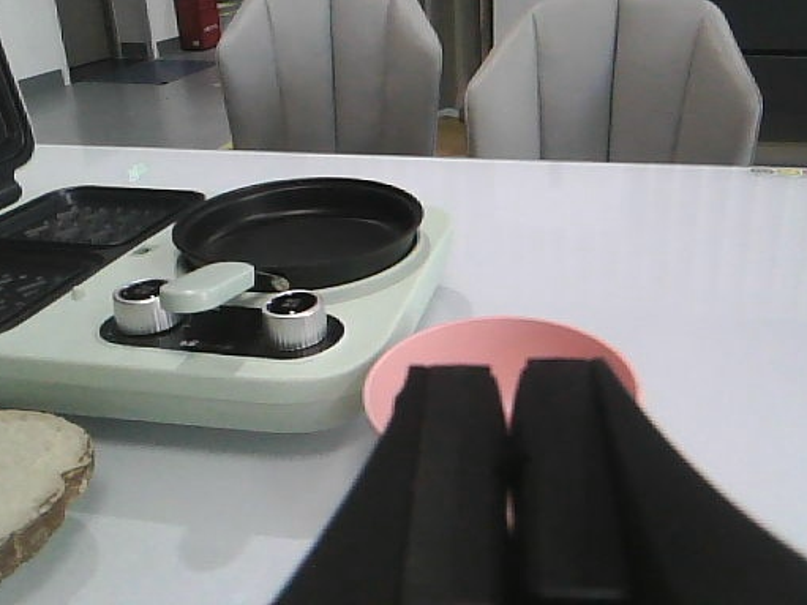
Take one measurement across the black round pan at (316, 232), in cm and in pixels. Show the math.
Real size ≈ 15.8 cm
Opposite edges: (172, 233), (416, 233)
Size in the image = 416 − 172 = 244 px
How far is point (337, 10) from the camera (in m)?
1.798
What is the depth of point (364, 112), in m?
1.818
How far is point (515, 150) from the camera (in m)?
1.328
